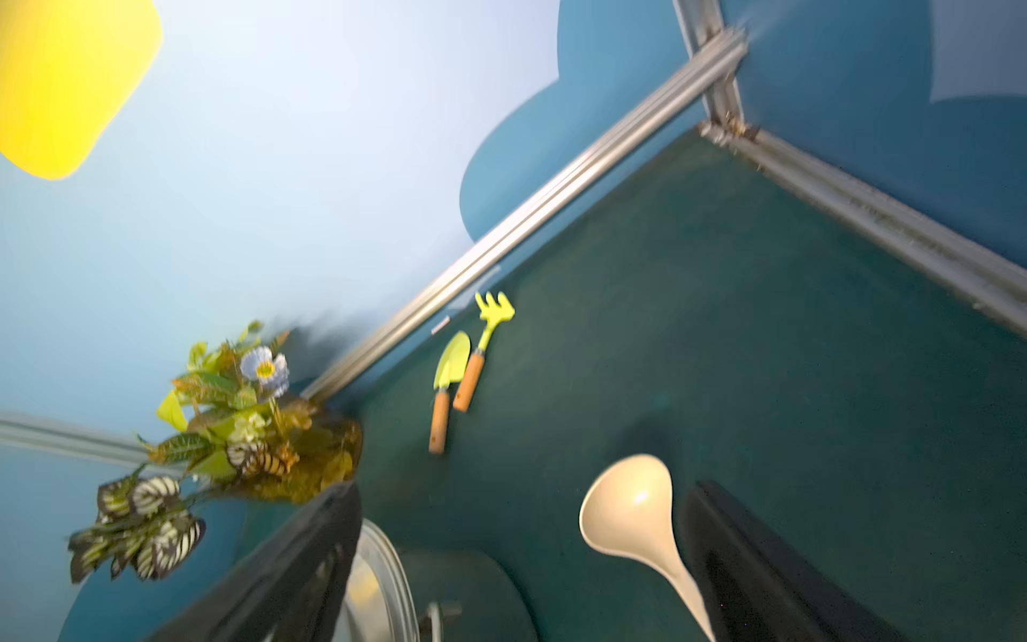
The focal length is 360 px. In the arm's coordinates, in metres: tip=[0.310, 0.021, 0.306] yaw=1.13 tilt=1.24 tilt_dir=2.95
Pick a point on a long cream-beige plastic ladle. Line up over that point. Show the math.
Long cream-beige plastic ladle: pixel (626, 504)
Where the gripper would land: (740, 593)
Gap right in the image ≈ -0.065 m
Gap up in the image ≈ 0.061 m
Image right, in the arm's axes = (cos(yaw), sin(yaw)) = (cos(1.13), sin(1.13)) = (0.427, 0.904)
Image up, in the arm's axes = (-sin(yaw), cos(yaw)) = (-0.904, 0.427)
Move = gap right × image right + gap up × image up = -0.065 × (0.427, 0.904) + 0.061 × (-0.904, 0.427) = (-0.083, -0.033) m
New position = tip + move = (0.310, 0.021) + (-0.083, -0.033) = (0.227, -0.012) m
Length of the move = √((-0.083)² + (-0.033)²) = 0.089 m
Already lined up (within 0.02 m)? 0.089 ≥ 0.02, so no
